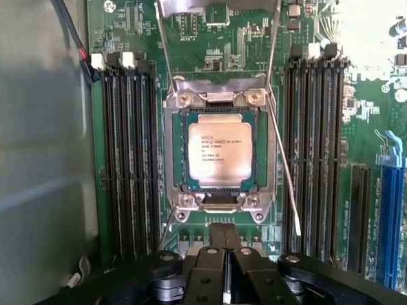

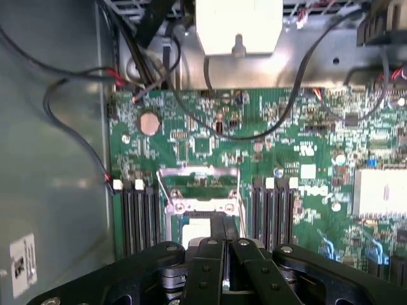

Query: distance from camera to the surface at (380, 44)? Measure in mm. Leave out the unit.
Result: 165
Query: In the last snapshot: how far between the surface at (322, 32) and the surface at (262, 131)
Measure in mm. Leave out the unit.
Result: 106
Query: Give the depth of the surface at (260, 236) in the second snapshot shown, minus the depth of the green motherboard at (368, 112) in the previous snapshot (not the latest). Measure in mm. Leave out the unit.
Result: 52
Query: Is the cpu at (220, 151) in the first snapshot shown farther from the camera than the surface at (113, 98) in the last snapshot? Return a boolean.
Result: False
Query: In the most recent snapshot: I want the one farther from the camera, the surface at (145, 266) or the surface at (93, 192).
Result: surface at (93, 192)
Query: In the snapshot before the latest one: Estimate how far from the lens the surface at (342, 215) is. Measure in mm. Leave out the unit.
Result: 192
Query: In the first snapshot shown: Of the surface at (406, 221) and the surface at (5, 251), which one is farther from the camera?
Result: surface at (406, 221)
